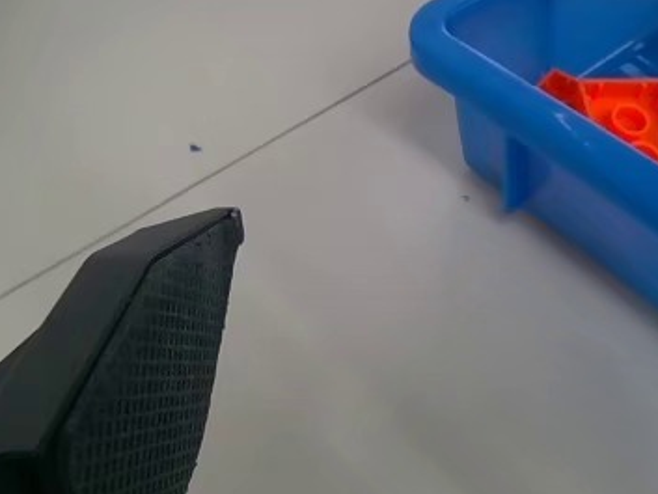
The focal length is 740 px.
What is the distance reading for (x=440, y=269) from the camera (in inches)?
8.86

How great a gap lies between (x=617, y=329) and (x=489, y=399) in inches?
1.67

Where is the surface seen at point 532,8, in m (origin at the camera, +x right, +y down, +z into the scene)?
(0.065, -0.077, 0.225)

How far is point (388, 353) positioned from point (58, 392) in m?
0.15

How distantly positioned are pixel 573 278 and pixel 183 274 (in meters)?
0.16

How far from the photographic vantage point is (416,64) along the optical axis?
0.672ft

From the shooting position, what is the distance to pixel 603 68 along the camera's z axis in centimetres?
25.9

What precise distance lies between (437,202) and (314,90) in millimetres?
80

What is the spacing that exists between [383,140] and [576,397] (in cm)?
11.8

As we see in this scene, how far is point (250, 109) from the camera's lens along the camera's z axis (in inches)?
11.43

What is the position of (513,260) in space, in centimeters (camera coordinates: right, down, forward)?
(5.7, 0.4, 22.3)

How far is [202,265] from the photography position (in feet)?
0.29

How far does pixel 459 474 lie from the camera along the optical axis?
18.4cm

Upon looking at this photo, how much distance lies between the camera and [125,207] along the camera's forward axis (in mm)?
270

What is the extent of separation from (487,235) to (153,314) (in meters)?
0.17

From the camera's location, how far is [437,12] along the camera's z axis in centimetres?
20.6

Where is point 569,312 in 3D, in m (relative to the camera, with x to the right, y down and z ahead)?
(0.069, 0.019, 0.208)

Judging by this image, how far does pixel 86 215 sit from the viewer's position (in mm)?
271
